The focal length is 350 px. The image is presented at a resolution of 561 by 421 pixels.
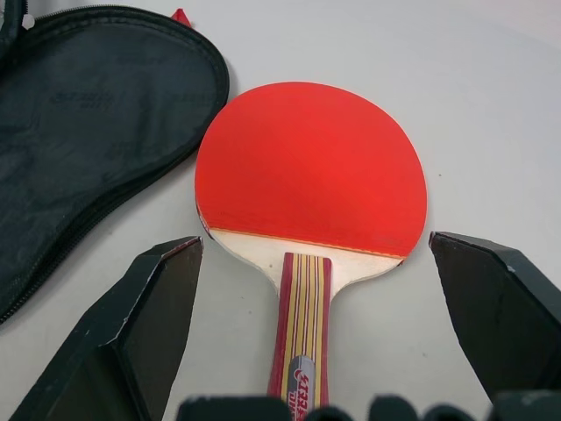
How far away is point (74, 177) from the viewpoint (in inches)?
7.68

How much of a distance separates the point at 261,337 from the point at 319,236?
0.064 meters

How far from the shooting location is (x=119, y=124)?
0.730 feet

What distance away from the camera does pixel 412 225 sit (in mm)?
205

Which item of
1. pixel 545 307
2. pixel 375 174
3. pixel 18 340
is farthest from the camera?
pixel 375 174

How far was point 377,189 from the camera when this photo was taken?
0.709ft

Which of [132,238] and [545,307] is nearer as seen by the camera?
[545,307]

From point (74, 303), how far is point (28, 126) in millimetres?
124

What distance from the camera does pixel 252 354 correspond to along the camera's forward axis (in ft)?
0.519

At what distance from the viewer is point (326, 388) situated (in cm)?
14.4

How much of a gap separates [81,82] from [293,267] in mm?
199

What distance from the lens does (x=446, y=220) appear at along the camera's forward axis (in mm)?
216

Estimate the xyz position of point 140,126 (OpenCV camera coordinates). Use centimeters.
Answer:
(-8.9, -5.5, 22.4)

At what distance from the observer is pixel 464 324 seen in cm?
8.4

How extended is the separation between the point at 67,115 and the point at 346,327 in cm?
21.4

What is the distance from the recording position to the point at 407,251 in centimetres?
19.5

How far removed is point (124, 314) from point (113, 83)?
0.229 m

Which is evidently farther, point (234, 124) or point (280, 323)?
point (234, 124)

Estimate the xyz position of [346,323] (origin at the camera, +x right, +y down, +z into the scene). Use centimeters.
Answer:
(3.5, 5.7, 17.3)

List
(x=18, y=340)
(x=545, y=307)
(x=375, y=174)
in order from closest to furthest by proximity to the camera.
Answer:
(x=545, y=307)
(x=18, y=340)
(x=375, y=174)

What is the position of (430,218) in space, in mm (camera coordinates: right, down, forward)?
(97, 6, 216)

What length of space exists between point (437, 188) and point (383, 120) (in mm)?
61

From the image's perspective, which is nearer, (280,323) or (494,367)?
(494,367)
